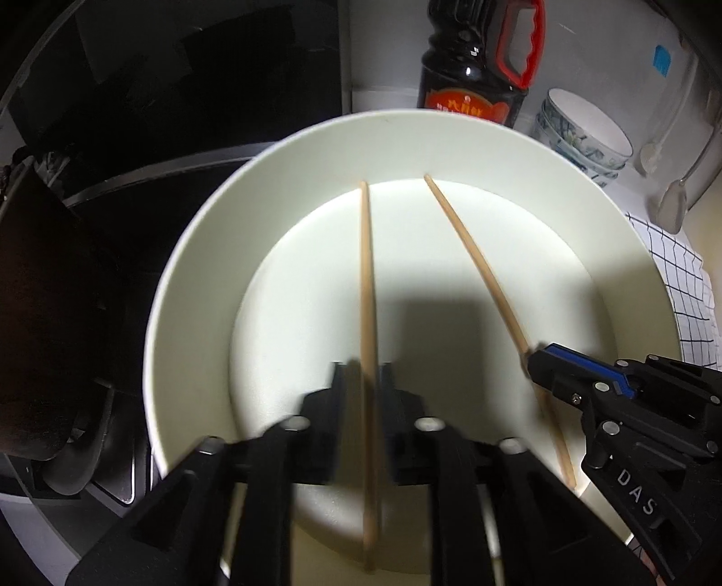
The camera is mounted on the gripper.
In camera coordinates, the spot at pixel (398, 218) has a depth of 17.8 cm.
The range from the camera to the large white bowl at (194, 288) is 11.1 cm.
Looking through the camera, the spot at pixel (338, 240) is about 17.0 cm away.
